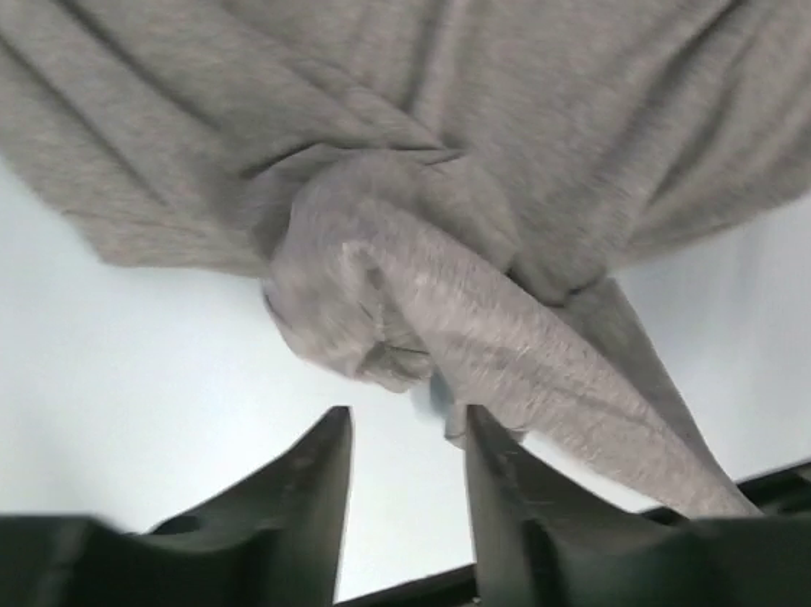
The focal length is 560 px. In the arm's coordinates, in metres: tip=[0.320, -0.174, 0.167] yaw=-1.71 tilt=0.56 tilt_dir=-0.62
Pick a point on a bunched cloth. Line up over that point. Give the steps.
Bunched cloth: at (451, 174)
Where the gripper would land: (325, 270)
Offset right in the picture ~ 0.060 m
Offset up in the picture ~ 0.046 m
Picture right, in the arm's axes = (cos(yaw), sin(yaw)) = (cos(-1.71), sin(-1.71)) = (-0.139, -0.990)
Picture up, in the arm's axes = (-sin(yaw), cos(yaw)) = (0.990, -0.139)
Move = offset right * picture right + offset up * picture up = 0.060 * (-0.139, -0.990) + 0.046 * (0.990, -0.139) = (0.037, -0.066) m
Target = tip + move = (0.320, -0.174) + (0.037, -0.066) = (0.357, -0.240) m
Distance to move = sqrt(0.037**2 + (-0.066)**2) = 0.076 m
Already lined up (within 0.02 m)? 0.076 >= 0.02, so no
